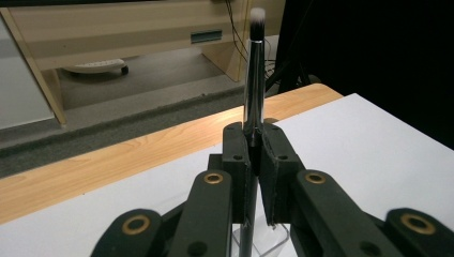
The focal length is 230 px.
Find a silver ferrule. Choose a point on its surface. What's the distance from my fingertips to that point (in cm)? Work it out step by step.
Where the fingertips would meet: pixel (247, 143), depth ~ 11.4 cm
Silver ferrule: pixel (254, 90), depth ~ 9.0 cm
Forward = object depth - fingertip depth = 9.0 - 11.4 = -2.4 cm
Right of the fingertips ~ 0.1 cm
Down from the fingertips ~ -2.2 cm
Distance = sqrt(forward**2 + right**2 + down**2) = sqrt((-2.4)**2 + 0.1**2 + (-2.2)**2) = 3.3 cm
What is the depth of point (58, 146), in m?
1.173
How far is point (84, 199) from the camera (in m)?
0.301
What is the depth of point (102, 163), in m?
0.372
